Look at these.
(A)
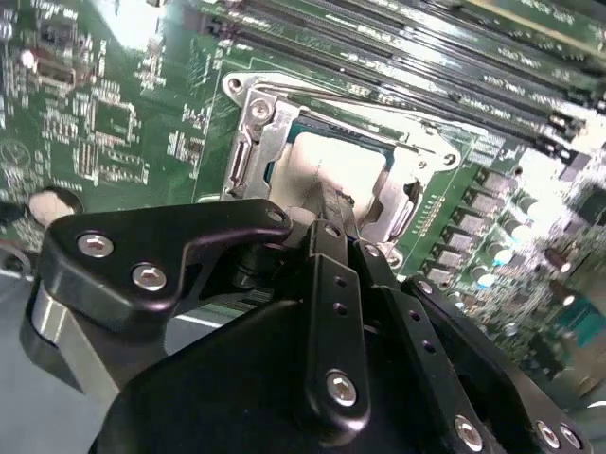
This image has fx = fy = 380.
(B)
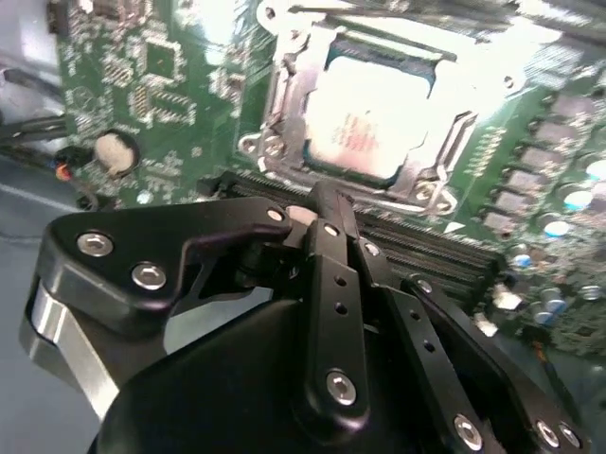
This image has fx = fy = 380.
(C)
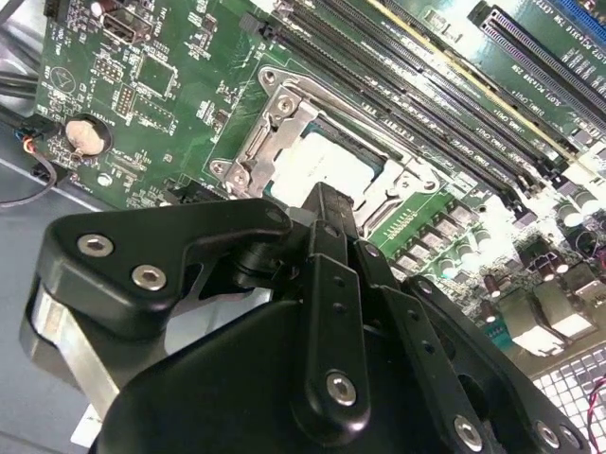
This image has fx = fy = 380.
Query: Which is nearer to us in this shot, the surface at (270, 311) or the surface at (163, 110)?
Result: the surface at (270, 311)
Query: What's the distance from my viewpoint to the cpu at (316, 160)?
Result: 183mm
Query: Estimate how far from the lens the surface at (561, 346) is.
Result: 206mm
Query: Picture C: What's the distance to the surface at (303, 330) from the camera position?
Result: 79mm
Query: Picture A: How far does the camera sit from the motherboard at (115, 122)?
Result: 156mm
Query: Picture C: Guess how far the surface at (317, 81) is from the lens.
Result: 167mm
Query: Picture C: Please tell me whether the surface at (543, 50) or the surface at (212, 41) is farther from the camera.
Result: the surface at (212, 41)
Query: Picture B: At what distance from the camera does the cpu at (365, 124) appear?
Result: 153mm
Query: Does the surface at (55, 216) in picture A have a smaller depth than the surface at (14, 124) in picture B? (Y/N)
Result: Y
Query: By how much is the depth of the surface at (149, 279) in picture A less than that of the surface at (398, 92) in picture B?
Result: 72mm
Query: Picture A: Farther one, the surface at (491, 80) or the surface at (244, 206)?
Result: the surface at (491, 80)
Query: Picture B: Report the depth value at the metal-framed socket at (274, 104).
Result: 159mm
